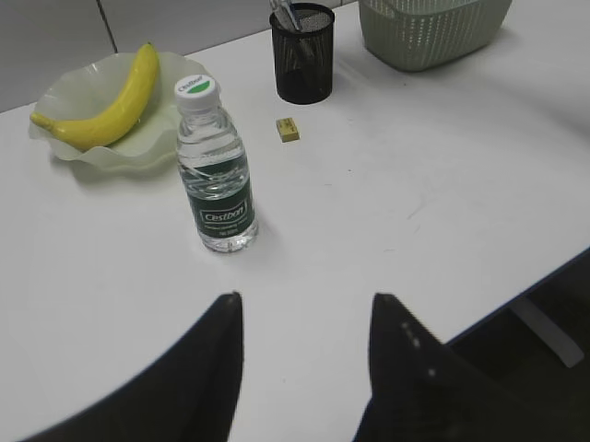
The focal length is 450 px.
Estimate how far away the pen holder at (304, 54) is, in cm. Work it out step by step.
Physical span ~ 7.3 cm
Opposite edges: (274, 53), (332, 53)
Span in pixels = 332 - 274 = 58 px
Depth = focal length * physical span / span in pixels = 450 * 7.3 / 58 = 56.6 cm
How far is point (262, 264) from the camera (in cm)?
42.9
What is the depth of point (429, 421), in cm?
7.1
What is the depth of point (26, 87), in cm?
62.5
